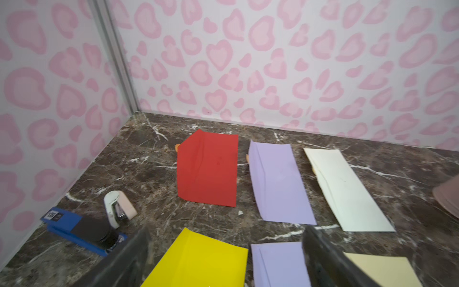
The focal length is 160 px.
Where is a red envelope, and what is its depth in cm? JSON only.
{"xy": [208, 151], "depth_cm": 44.2}
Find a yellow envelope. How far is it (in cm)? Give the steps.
Location: (201, 261)
Edges: (162, 257), (247, 257)
Span in the image = 247 - 162 = 85 px
Actual span ≈ 14.0 cm
Distance from the camera = focal length · actual span / span in the image = 160 · 14.0 / 85 = 26.4 cm
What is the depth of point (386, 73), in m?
0.432
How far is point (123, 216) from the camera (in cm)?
29.8
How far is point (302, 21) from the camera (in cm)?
38.6
